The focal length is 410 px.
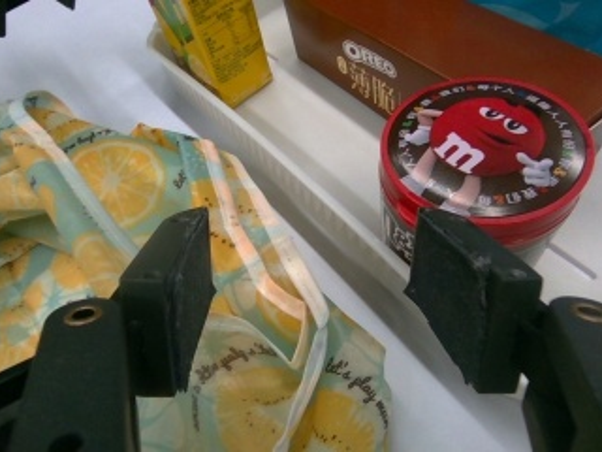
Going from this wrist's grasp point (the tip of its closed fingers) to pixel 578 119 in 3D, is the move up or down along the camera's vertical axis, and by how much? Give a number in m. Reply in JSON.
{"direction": "up", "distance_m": 0.041}

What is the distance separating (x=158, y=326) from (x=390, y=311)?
135 millimetres

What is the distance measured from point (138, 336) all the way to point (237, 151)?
0.195 meters

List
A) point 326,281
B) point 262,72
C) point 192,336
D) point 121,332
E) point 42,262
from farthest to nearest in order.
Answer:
point 262,72 > point 42,262 > point 326,281 > point 192,336 > point 121,332

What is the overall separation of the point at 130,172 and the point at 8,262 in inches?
4.28

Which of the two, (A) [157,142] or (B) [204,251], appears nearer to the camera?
(B) [204,251]

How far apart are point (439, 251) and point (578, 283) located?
0.126m

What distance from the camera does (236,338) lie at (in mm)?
151

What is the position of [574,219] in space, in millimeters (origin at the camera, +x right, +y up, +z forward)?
(128, 3, 194)

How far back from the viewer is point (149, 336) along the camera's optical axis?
2.82 inches

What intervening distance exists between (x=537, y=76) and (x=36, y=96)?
250 millimetres

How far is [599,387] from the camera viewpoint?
0.180ft

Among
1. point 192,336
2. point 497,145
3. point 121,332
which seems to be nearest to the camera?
point 121,332

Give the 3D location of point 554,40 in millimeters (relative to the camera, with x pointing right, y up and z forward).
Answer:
(110, 80, 179)

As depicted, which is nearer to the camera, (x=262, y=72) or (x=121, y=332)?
(x=121, y=332)

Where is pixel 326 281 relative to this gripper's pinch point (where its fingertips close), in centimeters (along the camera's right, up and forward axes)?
(0.7, -2.1, 8.8)

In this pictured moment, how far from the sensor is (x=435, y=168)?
132 mm

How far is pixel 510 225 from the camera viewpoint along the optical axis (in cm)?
12.1

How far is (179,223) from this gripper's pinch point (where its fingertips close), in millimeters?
39

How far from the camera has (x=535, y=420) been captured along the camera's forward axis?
0.230 feet

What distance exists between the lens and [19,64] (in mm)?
362

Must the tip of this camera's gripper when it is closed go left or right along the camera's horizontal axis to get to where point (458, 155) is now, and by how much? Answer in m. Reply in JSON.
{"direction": "right", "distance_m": 0.045}

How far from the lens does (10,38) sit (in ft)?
1.280

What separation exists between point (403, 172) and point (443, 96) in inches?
1.41

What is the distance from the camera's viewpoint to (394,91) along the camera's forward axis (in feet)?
0.717

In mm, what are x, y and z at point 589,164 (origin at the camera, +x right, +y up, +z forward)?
(87, 18, 124)

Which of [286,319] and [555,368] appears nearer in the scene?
[555,368]
